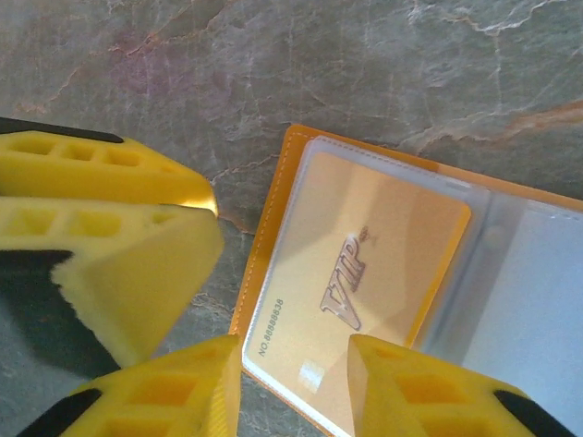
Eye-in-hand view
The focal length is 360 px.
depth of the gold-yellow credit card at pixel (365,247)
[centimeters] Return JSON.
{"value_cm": 11.9}
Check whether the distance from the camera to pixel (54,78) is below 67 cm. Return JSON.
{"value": true}
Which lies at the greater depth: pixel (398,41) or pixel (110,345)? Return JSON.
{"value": "pixel (398,41)"}
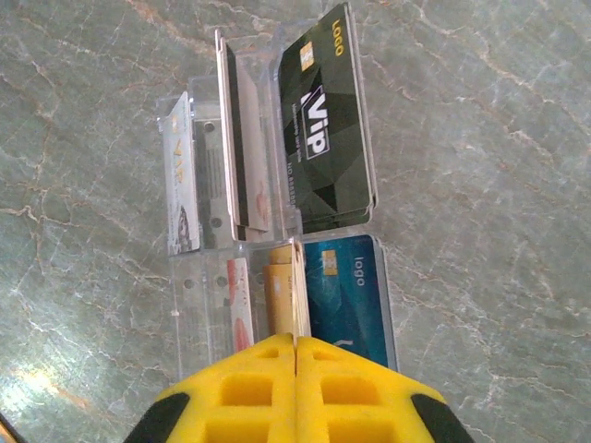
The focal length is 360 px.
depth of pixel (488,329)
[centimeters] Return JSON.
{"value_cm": 25.6}
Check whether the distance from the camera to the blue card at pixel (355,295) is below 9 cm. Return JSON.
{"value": false}
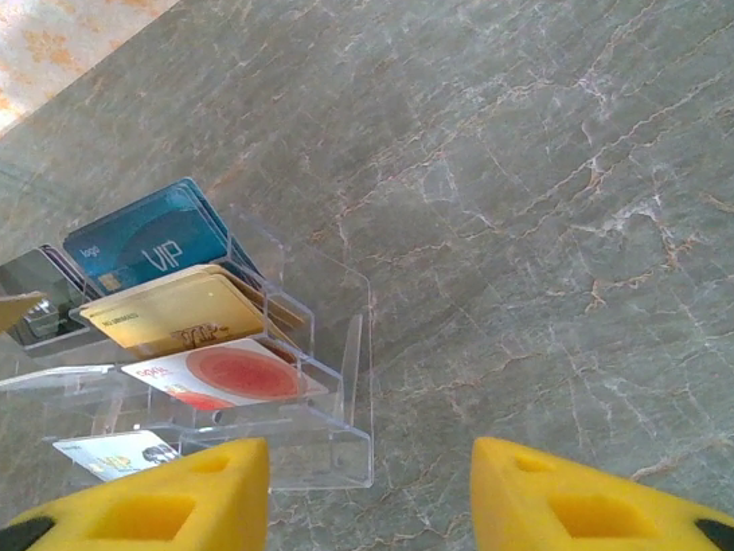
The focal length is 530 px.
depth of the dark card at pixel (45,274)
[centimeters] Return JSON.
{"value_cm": 25.7}
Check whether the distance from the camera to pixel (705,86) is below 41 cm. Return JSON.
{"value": true}
